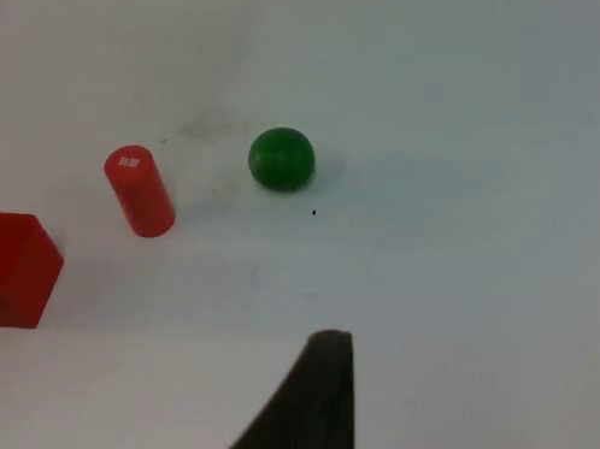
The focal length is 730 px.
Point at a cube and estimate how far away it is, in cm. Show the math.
Position in the image: (25, 269)
Opposite edges: (31, 214), (31, 328)
Apparent size = 328 - 214 = 114 px
True size ≈ 6.6 cm
Depth = focal length × true size / apparent size = 730 × 6.6 / 114 = 42.3 cm
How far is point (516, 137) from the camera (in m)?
0.529
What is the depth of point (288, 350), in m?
0.421
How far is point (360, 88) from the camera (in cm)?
56.4
